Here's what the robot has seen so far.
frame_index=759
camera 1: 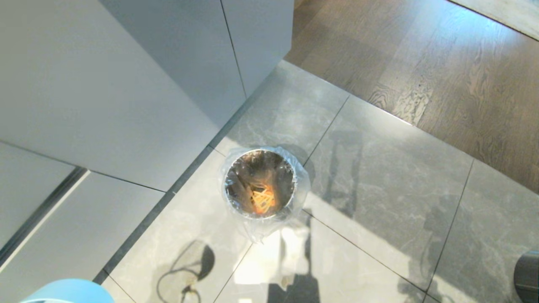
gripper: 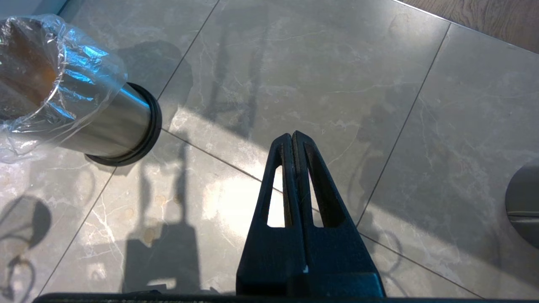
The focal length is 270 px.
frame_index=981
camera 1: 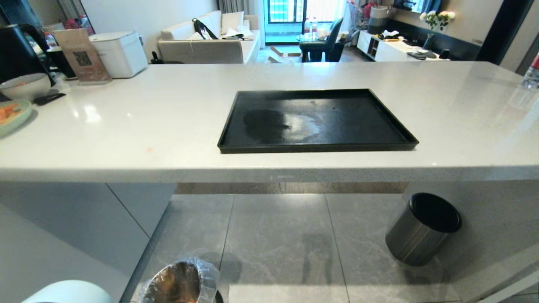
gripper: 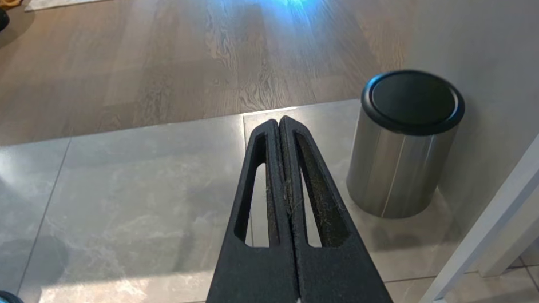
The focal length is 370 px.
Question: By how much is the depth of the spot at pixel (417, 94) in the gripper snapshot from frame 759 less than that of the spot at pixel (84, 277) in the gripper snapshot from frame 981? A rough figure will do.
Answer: 22 cm

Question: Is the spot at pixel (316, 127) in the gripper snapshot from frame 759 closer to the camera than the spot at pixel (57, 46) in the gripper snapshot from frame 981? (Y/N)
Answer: Y

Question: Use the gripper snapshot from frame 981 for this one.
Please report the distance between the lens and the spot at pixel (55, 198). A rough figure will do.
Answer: 103 cm

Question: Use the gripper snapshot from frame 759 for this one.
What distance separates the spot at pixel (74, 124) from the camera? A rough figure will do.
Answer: 44 cm

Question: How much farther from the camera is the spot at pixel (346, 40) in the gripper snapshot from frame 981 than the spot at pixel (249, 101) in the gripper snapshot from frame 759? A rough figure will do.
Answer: 74 cm

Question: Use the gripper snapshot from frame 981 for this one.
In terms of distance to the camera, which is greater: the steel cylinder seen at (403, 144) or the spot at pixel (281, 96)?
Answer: the spot at pixel (281, 96)

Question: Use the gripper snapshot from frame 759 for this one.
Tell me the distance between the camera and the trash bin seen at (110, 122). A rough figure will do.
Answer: 53 cm

